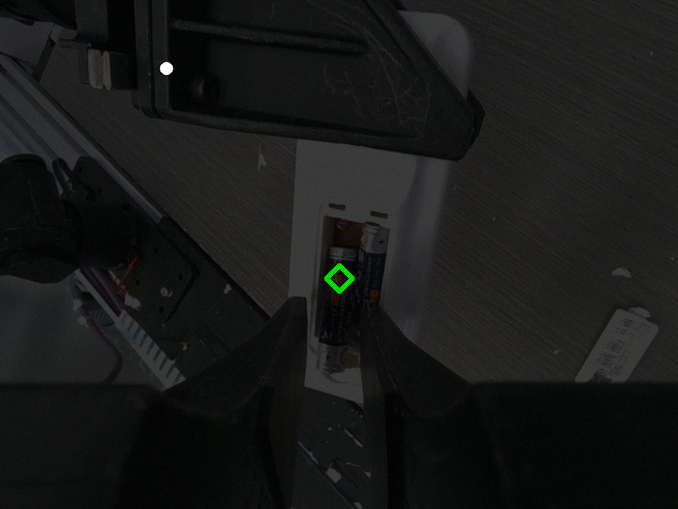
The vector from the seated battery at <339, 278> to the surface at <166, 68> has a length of 8 cm.
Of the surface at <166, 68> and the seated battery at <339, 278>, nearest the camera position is the surface at <166, 68>.
